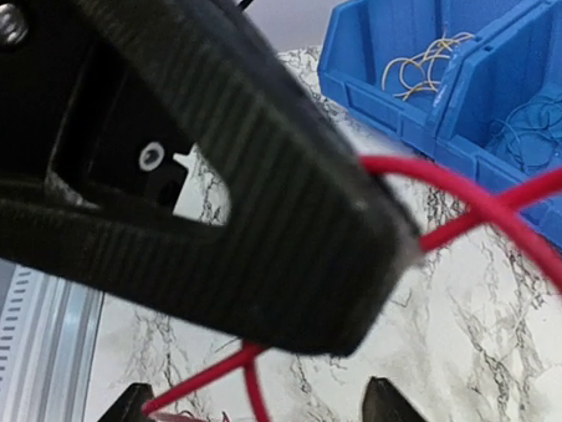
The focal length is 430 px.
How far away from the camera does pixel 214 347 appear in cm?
31.5

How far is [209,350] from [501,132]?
33.9cm

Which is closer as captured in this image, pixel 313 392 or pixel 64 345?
pixel 313 392

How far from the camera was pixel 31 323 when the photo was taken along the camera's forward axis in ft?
1.177

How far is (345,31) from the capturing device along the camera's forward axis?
403mm

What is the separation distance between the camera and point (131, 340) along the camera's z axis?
0.331 metres

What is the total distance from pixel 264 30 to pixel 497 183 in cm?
44.7

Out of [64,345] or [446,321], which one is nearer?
[446,321]

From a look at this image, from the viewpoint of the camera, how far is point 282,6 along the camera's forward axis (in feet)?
1.941

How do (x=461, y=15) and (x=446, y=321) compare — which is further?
(x=461, y=15)

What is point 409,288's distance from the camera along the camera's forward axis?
0.317 m

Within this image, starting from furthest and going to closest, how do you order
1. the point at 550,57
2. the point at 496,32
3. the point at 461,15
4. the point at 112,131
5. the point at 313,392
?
1. the point at 461,15
2. the point at 550,57
3. the point at 496,32
4. the point at 313,392
5. the point at 112,131

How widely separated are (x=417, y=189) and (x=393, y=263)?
35.7 centimetres

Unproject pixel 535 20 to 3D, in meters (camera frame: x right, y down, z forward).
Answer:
(0.248, -0.177, 0.335)

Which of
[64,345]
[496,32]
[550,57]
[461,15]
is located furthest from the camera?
[461,15]

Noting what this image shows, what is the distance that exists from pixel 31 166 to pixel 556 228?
32.6 cm

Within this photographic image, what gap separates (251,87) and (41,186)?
0.158ft

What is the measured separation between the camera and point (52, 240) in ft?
0.171

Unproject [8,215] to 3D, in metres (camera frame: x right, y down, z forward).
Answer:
(-0.040, 0.001, 0.054)

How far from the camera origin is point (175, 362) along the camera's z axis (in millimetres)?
312

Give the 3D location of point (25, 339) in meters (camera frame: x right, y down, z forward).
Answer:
(-0.241, 0.126, 0.347)

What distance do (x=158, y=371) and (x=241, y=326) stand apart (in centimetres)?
30.3

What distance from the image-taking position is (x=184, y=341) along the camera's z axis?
323 mm
